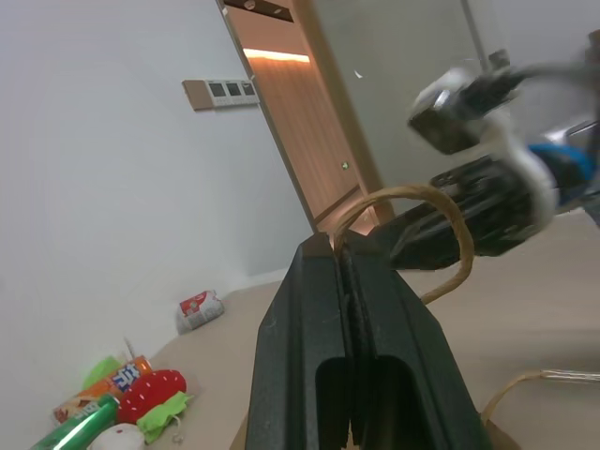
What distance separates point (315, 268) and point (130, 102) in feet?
3.085

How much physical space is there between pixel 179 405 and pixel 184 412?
22mm

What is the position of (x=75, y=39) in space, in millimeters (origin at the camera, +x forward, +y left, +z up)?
(809, 499, 414)

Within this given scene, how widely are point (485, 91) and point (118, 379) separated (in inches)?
24.89

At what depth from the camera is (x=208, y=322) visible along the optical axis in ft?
2.663

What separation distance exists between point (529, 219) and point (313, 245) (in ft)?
0.574

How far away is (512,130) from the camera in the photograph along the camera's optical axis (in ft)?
0.678

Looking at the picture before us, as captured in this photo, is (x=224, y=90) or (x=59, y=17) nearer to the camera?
(x=59, y=17)

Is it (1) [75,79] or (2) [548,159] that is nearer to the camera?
(2) [548,159]

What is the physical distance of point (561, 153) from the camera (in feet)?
0.684

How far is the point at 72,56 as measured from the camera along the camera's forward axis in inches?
31.46

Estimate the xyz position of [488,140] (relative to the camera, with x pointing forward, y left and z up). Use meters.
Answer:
(0.207, -0.107, 0.048)

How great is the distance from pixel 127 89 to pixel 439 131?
2.826ft

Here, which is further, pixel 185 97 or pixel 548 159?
pixel 185 97

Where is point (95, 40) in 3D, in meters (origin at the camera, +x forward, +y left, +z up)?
(0.839, 0.472, 0.427)

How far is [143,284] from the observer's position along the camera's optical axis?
78.3 centimetres

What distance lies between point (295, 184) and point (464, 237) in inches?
50.96

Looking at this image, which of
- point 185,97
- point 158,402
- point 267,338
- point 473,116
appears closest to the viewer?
point 267,338

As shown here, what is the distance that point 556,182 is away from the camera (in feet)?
0.676

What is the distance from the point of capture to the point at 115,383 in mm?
573

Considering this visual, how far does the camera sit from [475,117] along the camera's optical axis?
0.204 m

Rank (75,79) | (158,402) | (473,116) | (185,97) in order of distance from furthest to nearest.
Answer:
(185,97) > (75,79) > (158,402) > (473,116)

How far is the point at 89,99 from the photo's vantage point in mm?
803
